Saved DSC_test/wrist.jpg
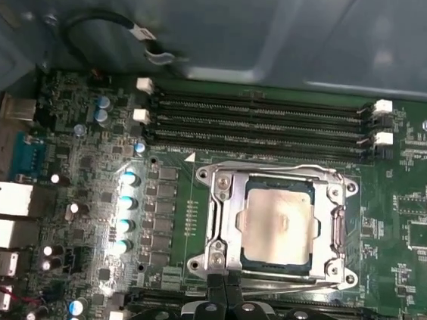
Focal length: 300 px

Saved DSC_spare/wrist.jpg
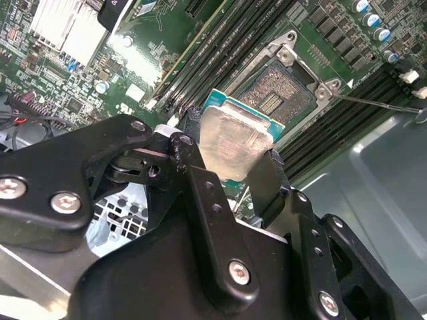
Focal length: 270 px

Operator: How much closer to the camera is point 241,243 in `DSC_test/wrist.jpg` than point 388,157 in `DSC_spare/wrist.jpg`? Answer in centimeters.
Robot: 4.6
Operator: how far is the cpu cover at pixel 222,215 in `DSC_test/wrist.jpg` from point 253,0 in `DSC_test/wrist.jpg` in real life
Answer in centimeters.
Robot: 11.3
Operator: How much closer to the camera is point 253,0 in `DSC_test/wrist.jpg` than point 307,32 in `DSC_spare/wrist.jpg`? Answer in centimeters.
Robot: 6.0
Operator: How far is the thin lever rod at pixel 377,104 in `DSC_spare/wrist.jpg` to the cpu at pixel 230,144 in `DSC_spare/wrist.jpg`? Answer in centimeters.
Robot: 15.7
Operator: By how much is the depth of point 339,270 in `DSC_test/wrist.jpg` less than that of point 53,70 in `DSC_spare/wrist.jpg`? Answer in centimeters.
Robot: 4.2
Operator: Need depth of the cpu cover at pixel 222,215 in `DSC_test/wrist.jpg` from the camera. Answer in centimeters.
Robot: 18.0
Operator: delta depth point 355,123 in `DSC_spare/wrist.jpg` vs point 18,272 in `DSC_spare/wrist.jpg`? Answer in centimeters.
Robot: 18.4
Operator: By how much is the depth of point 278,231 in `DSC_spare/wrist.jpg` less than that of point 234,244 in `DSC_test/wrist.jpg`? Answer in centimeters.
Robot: 7.0
